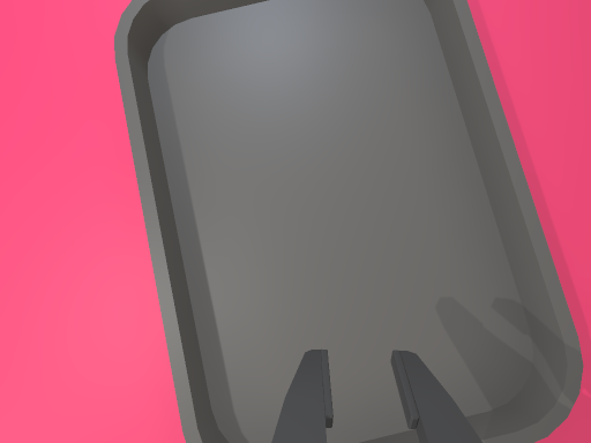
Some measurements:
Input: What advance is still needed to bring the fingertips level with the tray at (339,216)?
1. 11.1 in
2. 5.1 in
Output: 2
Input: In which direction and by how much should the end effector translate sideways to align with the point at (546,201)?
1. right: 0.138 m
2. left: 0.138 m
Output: 1
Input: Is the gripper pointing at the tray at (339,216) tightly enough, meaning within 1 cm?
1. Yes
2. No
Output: 2
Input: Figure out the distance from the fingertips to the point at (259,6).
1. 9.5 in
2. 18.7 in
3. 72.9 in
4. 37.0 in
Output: 1
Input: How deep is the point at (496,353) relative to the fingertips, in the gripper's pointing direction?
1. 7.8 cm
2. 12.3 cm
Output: 1
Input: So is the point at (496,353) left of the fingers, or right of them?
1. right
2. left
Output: 1
